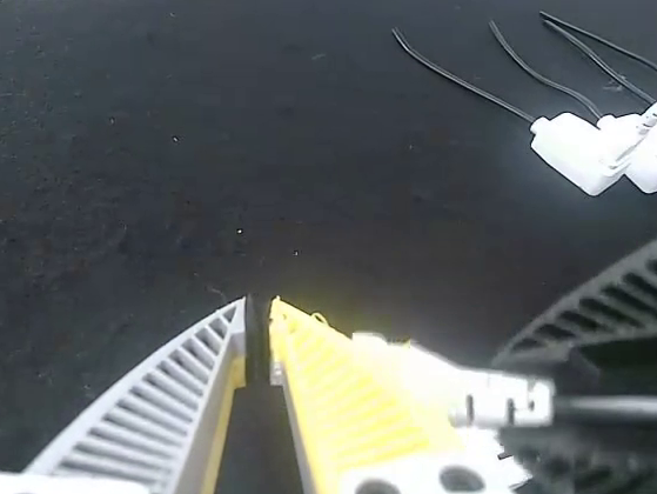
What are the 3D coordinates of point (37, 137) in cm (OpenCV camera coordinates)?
(-15.9, -6.0, 28.3)

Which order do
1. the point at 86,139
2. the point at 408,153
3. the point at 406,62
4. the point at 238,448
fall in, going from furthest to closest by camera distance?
the point at 406,62
the point at 408,153
the point at 86,139
the point at 238,448

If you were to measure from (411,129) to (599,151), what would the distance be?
0.107 meters

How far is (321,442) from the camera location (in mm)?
82

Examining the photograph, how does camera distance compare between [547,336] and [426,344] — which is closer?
[547,336]

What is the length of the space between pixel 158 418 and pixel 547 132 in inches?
12.28

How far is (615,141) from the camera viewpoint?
1.016ft

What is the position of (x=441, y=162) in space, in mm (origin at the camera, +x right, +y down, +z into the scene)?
(67, -50, 323)

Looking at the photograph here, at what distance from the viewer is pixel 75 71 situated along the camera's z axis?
0.328 m

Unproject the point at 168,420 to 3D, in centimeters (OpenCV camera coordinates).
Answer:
(-2.6, 2.8, 8.7)

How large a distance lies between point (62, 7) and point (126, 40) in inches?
2.55

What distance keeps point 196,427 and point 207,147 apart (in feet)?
0.769

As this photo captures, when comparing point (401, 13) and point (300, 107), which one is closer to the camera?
point (300, 107)

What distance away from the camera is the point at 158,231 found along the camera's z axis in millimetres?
252

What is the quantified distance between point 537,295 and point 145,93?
25.1 cm

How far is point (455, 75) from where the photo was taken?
39.1 centimetres

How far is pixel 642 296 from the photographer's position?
9.3 cm

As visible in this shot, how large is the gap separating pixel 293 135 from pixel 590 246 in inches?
6.90

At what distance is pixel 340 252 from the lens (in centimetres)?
26.2

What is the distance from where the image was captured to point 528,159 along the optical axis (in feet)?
1.109

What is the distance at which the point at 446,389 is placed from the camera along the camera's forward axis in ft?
0.331

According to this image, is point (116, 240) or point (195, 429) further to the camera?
point (116, 240)

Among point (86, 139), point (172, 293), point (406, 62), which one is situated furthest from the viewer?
point (406, 62)
